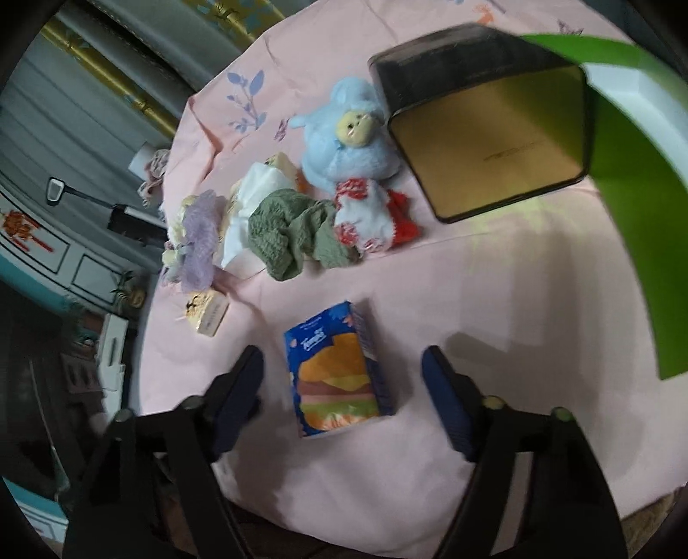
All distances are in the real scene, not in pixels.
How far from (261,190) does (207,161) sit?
52.3cm

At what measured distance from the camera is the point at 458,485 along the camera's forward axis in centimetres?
9.7

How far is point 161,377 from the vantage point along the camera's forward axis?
311 millimetres

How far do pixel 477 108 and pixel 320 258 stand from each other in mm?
145

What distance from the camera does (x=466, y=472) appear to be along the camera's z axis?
9.9cm

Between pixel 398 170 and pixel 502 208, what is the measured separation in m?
0.090

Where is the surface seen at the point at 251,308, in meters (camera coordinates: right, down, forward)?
(-0.094, 0.027, 0.251)

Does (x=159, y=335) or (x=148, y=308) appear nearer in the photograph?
(x=159, y=335)

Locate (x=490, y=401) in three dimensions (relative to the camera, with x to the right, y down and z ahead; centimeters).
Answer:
(4.8, 3.9, 7.1)

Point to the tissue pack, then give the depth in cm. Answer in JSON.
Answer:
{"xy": [339, 369], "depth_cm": 13.4}

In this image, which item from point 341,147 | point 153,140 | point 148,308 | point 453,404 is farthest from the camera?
point 148,308

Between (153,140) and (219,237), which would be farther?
(153,140)

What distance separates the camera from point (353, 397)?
0.407 ft

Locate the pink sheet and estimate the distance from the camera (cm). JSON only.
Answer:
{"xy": [494, 292], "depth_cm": 13.5}

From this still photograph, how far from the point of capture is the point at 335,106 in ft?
0.606

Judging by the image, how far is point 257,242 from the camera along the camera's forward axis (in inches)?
7.33

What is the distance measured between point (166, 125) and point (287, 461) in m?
1.382

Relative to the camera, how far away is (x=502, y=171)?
0.129m

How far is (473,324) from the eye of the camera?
135 mm
